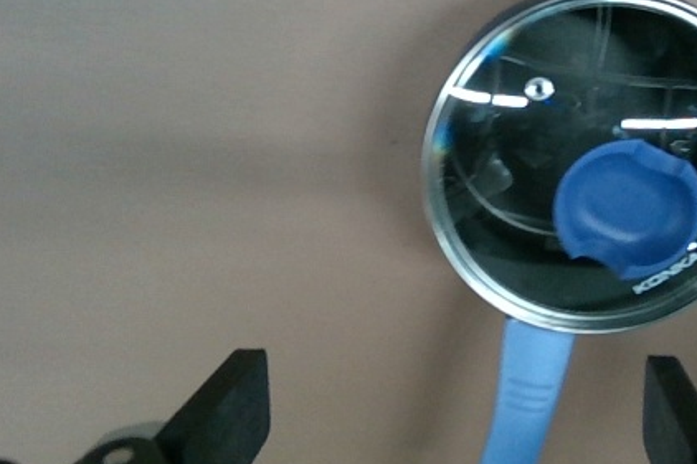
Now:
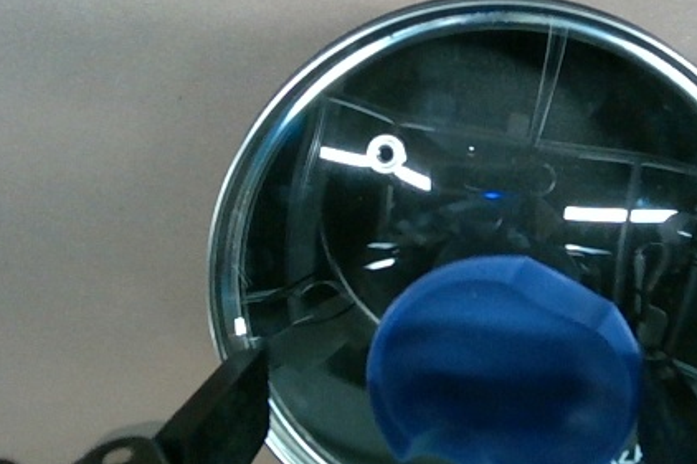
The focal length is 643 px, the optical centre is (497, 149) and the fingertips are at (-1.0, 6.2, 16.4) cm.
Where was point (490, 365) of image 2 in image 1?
[621, 202]
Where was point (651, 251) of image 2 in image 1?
[681, 146]
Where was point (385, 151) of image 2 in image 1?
[537, 86]
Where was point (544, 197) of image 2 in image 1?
[606, 114]
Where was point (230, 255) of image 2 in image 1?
[442, 158]
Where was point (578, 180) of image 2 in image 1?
[629, 101]
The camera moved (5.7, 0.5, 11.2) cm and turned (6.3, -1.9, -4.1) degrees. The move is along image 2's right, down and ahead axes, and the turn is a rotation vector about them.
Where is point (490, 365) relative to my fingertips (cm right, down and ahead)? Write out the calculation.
Same point in image 1: (621, 202)
Lens distortion: small
Corrected for the turn = (621, 202) rotated by (-6.3, 1.9, 4.1) degrees = (639, 284)
Parallax in x = 639 - 490 = 149 px
Pixels from centre = 639 - 497 = 142 px
Depth = (focal length * move right - pixels from centre * move ahead) / parallax = (643 * 5.7 - 142 * 11.2) / 149 = (3665.1 - 1590.4) / 149 = 2074.7 / 149 = 13.9 cm
Right of the camera = (x - centre x) * depth / focal length = (490 - 497) * 13.9 / 643 = -0.2 cm
Down from the camera = (y - centre y) * depth / focal length = (365 - 149) * 13.9 / 643 = 4.7 cm
From the fingertips = (right, down, depth) - fingertips = (-0.2, 4.7, 13.9) - (-1.0, 6.2, 16.4) = (0.8, -1.5, -2.5) cm
If I closed now, would that point be between the fingertips? maybe
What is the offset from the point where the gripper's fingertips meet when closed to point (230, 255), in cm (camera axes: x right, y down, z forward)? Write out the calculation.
Same point in image 1: (442, 158)
Lens distortion: small
Corrected for the turn = (442, 158) rotated by (-6.3, 1.9, 4.1) degrees = (460, 226)
Parallax in x = 460 - 230 = 230 px
Pixels from centre = 460 - 497 = -37 px
Depth = (focal length * move right - pixels from centre * move ahead) / parallax = (643 * 5.7 - (-37) * 11.2) / 230 = (3665.1 - (-414.4)) / 230 = 4079.5 / 230 = 17.7 cm
Right of the camera = (x - centre x) * depth / focal length = (230 - 497) * 17.7 / 643 = -7.3 cm
Down from the camera = (y - centre y) * depth / focal length = (255 - 149) * 17.7 / 643 = 2.9 cm
From the fingertips = (right, down, depth) - fingertips = (-7.3, 2.9, 17.7) - (-1.0, 6.2, 16.4) = (-6.3, -3.3, 1.3) cm
If I closed now, would that point be between the fingertips? no
